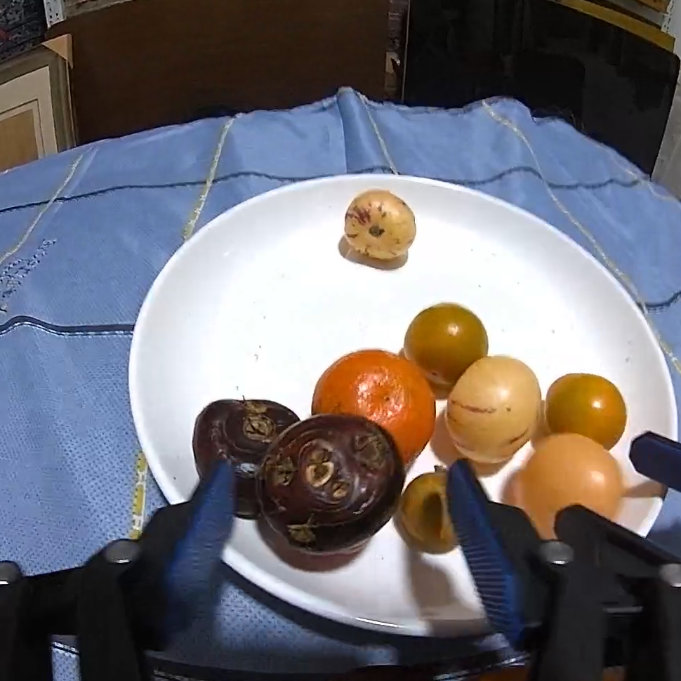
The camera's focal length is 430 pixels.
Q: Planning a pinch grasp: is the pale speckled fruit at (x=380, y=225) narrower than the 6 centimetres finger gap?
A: yep
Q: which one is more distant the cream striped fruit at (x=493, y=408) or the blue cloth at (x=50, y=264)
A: The blue cloth is the more distant one.
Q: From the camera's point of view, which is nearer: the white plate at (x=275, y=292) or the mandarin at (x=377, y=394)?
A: I'd say the mandarin.
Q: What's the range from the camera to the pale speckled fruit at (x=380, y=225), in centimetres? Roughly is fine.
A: Around 22 centimetres.
